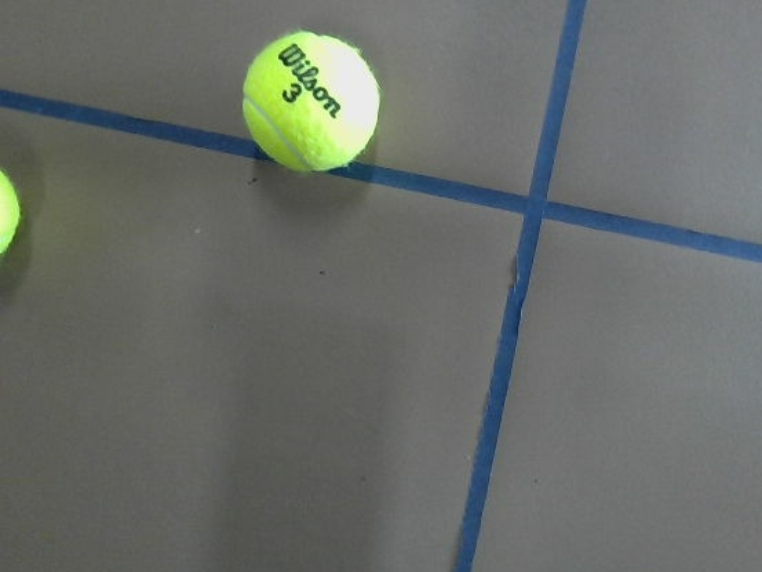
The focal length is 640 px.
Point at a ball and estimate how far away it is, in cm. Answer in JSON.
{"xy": [310, 91], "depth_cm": 29.8}
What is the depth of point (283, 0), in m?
0.367
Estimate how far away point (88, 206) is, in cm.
36.2
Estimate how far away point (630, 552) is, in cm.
34.6
